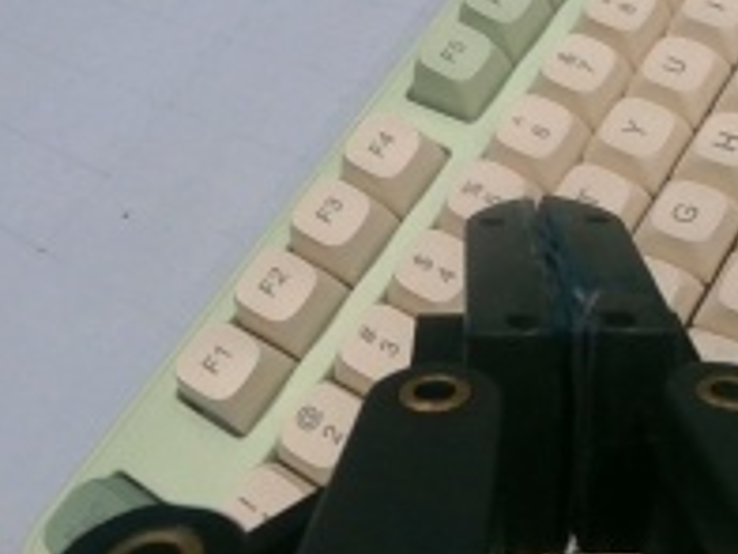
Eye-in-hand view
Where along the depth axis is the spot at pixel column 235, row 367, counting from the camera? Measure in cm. 16 centimetres.
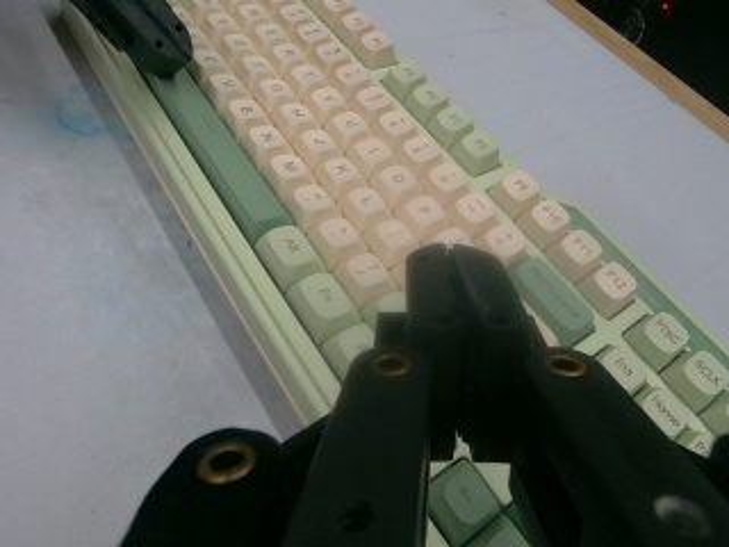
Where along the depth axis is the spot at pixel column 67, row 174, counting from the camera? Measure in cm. 22 centimetres.
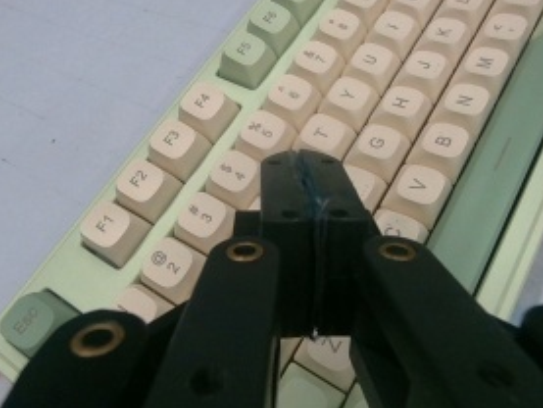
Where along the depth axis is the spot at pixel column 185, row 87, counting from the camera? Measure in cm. 22 centimetres.
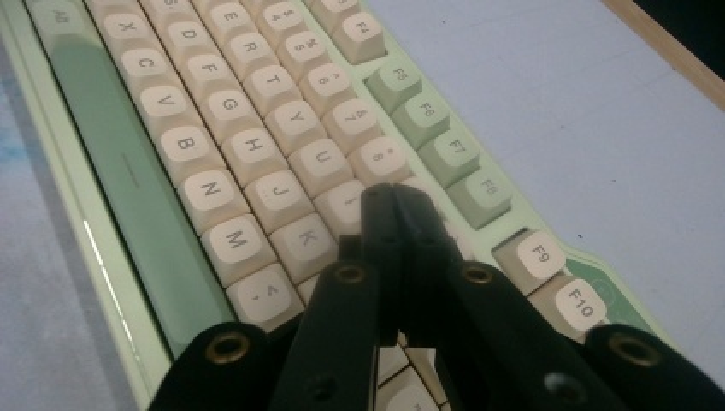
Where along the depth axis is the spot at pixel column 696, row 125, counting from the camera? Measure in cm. 26 centimetres.
